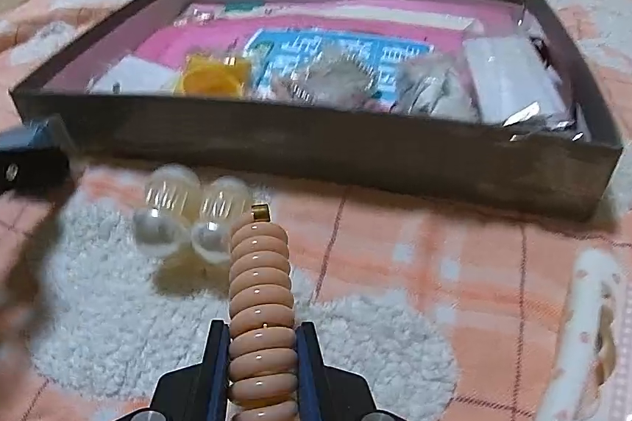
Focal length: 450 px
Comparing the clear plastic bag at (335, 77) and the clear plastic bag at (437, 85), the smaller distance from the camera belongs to the clear plastic bag at (437, 85).
